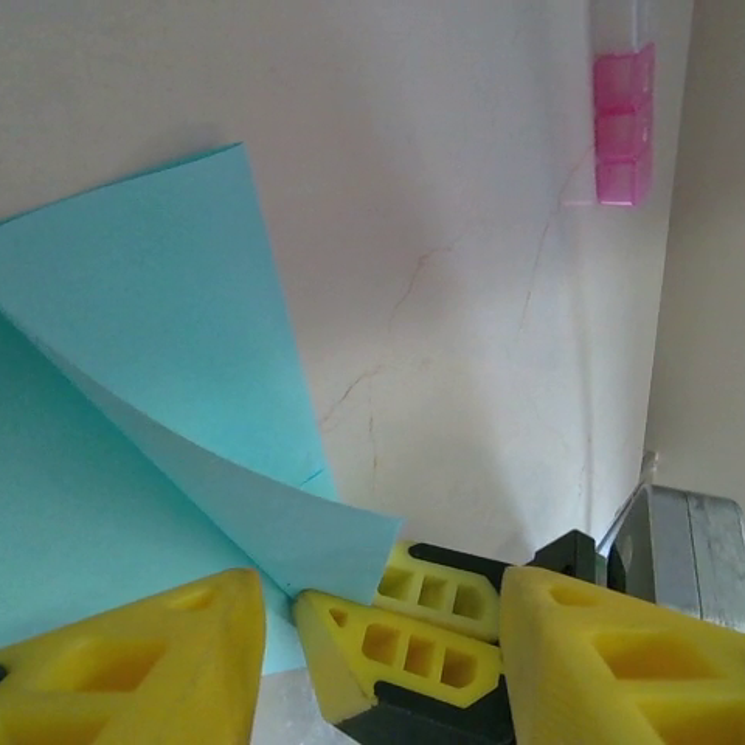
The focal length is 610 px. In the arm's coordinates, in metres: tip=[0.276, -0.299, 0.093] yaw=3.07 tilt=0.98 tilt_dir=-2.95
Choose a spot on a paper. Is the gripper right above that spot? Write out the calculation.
Paper: at (45, 512)
Where the gripper would land: (103, 486)
Offset right in the image ≈ -0.013 m
Offset up in the image ≈ -0.001 m
Image right, in the arm's axes = (cos(yaw), sin(yaw)) = (cos(3.07), sin(3.07)) = (-0.997, 0.072)
Image up, in the arm's axes = (-sin(yaw), cos(yaw)) = (-0.072, -0.997)
Move = offset right * image right + offset up * image up = -0.013 * (-0.997, 0.072) + (-0.001) * (-0.072, -0.997) = (0.013, 0.000) m
Goal = tip + move = (0.276, -0.299) + (0.013, 0.000) = (0.289, -0.299) m
Distance to move = sqrt(0.013^2 + 0.000^2) = 0.013 m
Lined up (within 0.02 m)? 0.013 < 0.02, so yes
